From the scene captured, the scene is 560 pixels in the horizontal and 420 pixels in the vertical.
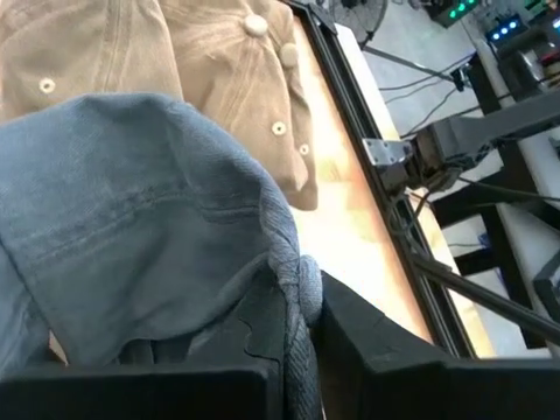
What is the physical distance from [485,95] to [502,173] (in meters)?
0.246

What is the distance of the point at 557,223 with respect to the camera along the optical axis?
955 mm

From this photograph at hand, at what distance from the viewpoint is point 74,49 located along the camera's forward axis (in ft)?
0.620

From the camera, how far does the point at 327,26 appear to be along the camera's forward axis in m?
0.750

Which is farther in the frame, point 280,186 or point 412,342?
point 280,186

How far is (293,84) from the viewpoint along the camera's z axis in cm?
26.4

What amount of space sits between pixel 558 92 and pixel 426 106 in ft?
10.883

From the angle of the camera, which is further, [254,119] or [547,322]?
[547,322]

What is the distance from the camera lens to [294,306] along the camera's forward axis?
84 mm

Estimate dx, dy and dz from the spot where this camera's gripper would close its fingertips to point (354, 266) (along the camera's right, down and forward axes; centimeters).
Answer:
(10.1, 6.0, 43.5)

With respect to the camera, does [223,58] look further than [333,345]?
Yes

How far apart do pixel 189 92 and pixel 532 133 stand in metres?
0.513

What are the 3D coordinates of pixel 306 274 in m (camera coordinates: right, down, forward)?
(0.006, 0.015, 0.091)

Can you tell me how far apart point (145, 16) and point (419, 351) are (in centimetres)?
20.1

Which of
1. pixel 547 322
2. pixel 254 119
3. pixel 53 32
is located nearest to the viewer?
pixel 53 32

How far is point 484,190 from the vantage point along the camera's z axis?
0.854 metres

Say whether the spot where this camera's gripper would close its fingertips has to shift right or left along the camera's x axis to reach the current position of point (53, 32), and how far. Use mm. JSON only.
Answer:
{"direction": "left", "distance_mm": 119}

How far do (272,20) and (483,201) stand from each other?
0.754 metres

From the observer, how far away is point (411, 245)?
2.020ft

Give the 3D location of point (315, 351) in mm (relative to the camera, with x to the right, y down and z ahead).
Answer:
(8, 33, 88)

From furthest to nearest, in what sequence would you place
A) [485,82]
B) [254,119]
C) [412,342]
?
[485,82] → [254,119] → [412,342]

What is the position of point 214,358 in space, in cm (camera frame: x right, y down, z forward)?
(-1.0, 2.3, 5.8)

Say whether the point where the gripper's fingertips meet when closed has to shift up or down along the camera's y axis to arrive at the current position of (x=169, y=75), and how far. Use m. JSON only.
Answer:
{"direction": "up", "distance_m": 0.092}

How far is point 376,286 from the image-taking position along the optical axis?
56.0cm

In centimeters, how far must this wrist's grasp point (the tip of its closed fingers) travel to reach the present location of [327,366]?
3.4

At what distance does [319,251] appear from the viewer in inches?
20.10

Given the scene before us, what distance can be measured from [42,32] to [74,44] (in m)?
0.016
